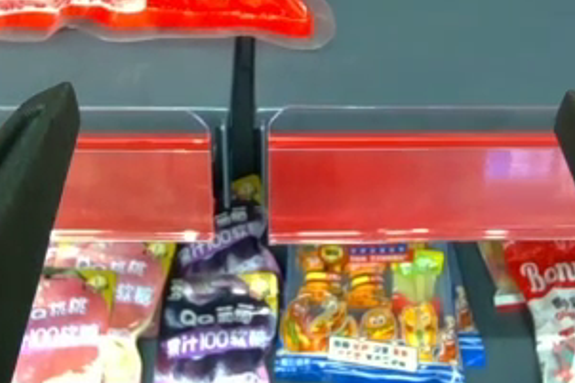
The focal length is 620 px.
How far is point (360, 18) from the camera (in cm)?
25.4
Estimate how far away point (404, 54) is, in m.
0.239
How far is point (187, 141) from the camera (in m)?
0.214
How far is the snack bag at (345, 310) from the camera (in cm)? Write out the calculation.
Real span ≈ 15.4 cm
Edges: (286, 303), (454, 323)
Span in pixels = √((454 − 286)² + (323 − 303)²) = 169 px
Depth = focal length × real span / span in pixels = 620 × 15.4 / 169 = 56.5 cm
